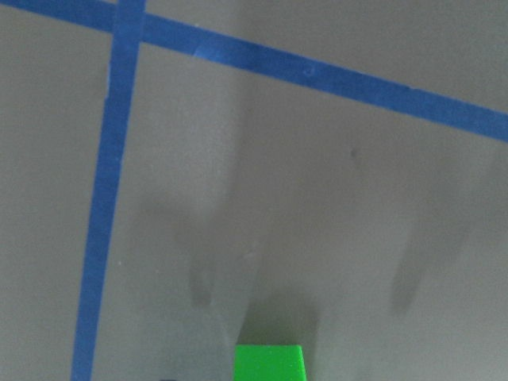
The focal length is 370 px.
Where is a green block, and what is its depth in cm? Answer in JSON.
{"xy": [258, 363], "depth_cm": 16.4}
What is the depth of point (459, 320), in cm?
17.3
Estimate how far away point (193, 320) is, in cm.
17.4
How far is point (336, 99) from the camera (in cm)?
14.1
